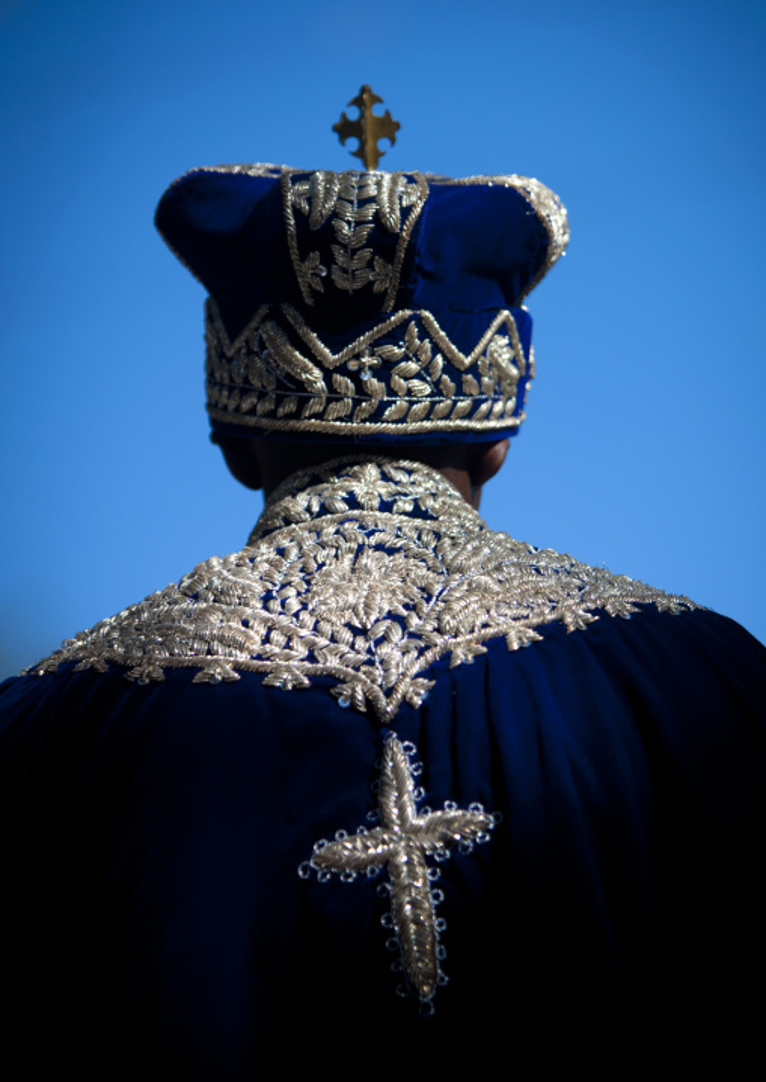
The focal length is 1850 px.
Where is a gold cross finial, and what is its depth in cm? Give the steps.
Position in the image: (367, 127)
Endpoints: (365, 83), (371, 168)
Size in pixels = sqrt((371 - 365)^2 + (168 - 83)^2) = 85 px
Actual size: about 5.7 cm
Distance from the camera = focal length * actual size / size in pixels = 1850 * 5.7 / 85 = 124.1 cm
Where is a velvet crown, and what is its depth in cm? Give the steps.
Position in the image: (365, 299)
Endpoints: (175, 253), (528, 314)
Size in pixels = sqrt((528 - 175)^2 + (314 - 253)^2) = 358 px
Actual size: about 20.4 cm
Distance from the camera = focal length * actual size / size in pixels = 1850 * 20.4 / 358 = 105.4 cm
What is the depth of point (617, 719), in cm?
89.2
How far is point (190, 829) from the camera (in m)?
0.862
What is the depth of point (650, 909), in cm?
86.3
